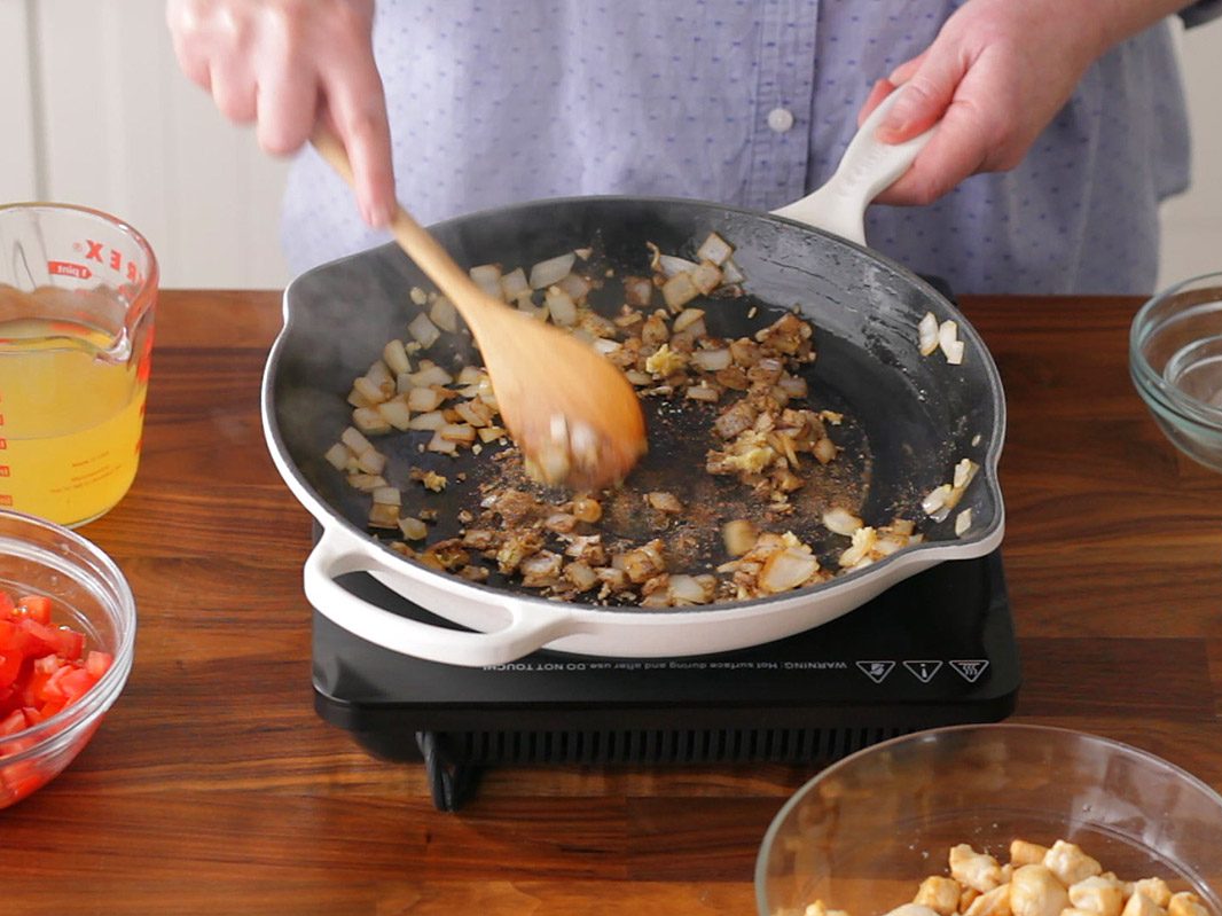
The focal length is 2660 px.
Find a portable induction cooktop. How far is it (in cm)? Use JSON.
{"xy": [687, 695], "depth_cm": 102.2}
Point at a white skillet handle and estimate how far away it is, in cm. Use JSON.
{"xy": [418, 632], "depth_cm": 96.9}
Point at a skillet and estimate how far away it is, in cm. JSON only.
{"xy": [780, 280], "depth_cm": 121.3}
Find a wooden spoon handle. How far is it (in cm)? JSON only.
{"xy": [415, 242], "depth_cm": 109.4}
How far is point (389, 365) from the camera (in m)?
1.168
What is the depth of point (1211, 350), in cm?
125.8
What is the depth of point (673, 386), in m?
1.183
